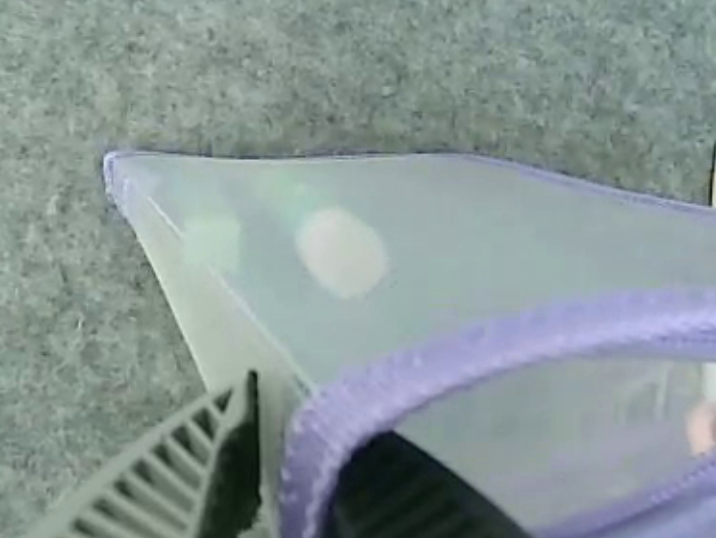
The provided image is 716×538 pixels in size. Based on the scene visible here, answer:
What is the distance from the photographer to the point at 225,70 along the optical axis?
314mm

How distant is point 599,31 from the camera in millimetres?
371

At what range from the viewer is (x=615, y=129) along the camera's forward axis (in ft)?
1.196

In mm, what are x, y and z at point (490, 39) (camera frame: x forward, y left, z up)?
(353, -54, 93)

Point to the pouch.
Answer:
(492, 285)

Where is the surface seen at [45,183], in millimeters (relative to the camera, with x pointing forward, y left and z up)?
(286, 104, 28)

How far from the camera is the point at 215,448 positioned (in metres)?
0.116

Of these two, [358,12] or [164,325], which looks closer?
[164,325]

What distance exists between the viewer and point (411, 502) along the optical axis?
10.7 centimetres

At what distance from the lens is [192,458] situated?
11.6 cm

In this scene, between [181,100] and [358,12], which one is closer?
[181,100]

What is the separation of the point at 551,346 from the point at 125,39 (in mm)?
238

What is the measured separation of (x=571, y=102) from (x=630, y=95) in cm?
3.0

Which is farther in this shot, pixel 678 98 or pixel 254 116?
pixel 678 98

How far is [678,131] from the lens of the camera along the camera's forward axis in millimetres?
375

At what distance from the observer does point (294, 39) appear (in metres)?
0.325

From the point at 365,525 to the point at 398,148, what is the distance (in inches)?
9.42

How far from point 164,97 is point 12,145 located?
54 mm
